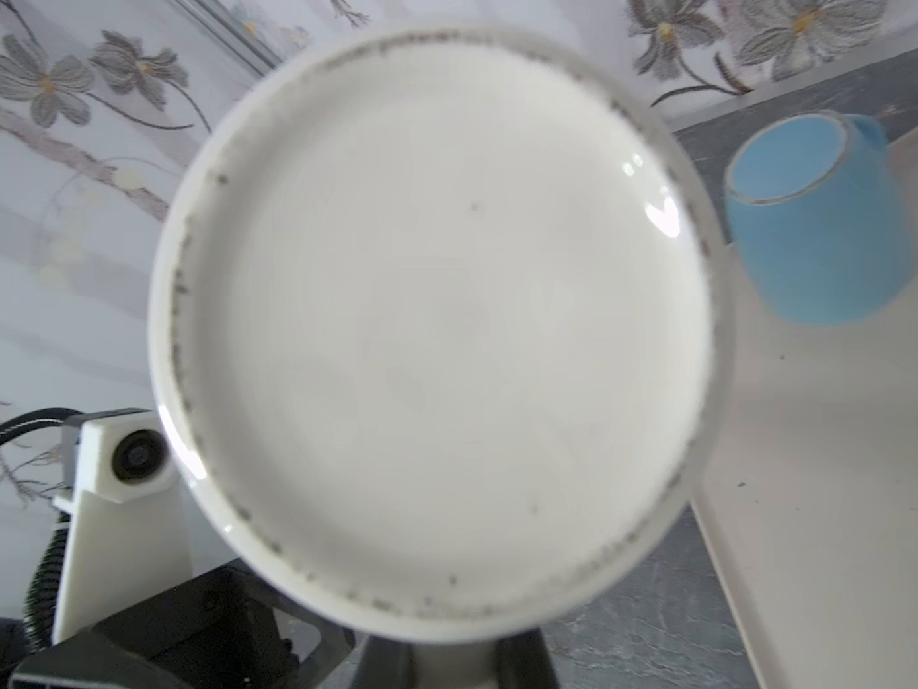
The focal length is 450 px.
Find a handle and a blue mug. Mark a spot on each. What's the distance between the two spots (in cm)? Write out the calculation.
Handle: at (871, 129), depth ~ 22.6 cm
Blue mug: at (818, 219), depth ~ 22.6 cm
Difference in the image plane ~ 5.1 cm
Depth difference = 22.6 - 22.6 = 0.0 cm
Straight-line distance = sqrt(difference in the image plane**2 + depth difference**2) = sqrt(5.1**2 + 0.0**2) = 5.1 cm
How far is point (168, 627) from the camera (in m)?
0.176
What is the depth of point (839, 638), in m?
0.218
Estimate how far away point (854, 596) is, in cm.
22.0
